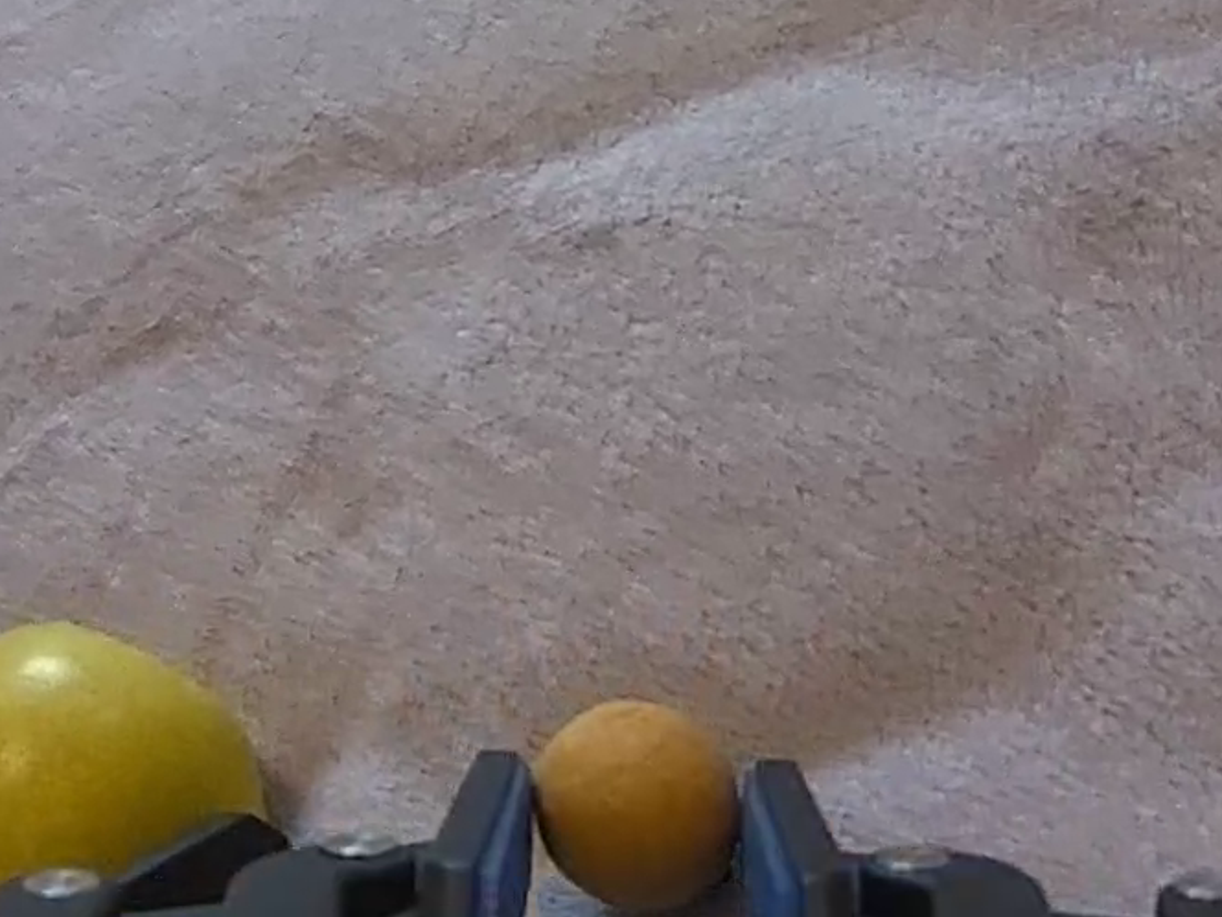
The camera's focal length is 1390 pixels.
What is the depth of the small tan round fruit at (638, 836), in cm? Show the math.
Physical size: about 2.3 cm
Endpoints: (627, 701), (645, 914)
Size in pixels = sqrt((645 - 627)^2 + (914 - 701)^2) = 214 px
Depth = focal length * physical size / size in pixels = 1390 * 2.3 / 214 = 14.9 cm
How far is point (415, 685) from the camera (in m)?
0.200
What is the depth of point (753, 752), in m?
0.174
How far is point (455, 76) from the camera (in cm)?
25.9
